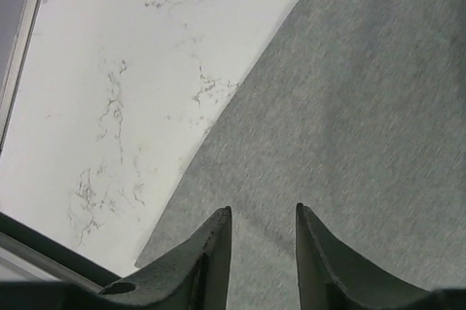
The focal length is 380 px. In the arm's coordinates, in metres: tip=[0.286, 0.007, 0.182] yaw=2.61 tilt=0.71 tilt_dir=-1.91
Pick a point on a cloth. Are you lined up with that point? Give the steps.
Cloth: at (404, 106)
Going straight down, the gripper lands at: (297, 153)
Gap right in the picture ≈ 0.083 m
Gap up in the picture ≈ 0.038 m
Picture right, in the arm's axes = (cos(yaw), sin(yaw)) = (cos(2.61), sin(2.61)) = (-0.862, 0.507)
Picture up, in the arm's axes = (-sin(yaw), cos(yaw)) = (-0.507, -0.862)
Move = gap right * picture right + gap up * picture up = 0.083 * (-0.862, 0.507) + 0.038 * (-0.507, -0.862) = (-0.091, 0.009) m
New position = tip + move = (0.286, 0.007) + (-0.091, 0.009) = (0.195, 0.016) m
Distance to move = sqrt((-0.091)^2 + 0.009^2) = 0.091 m
Lined up (within 0.02 m)? 0.091 >= 0.02, so no
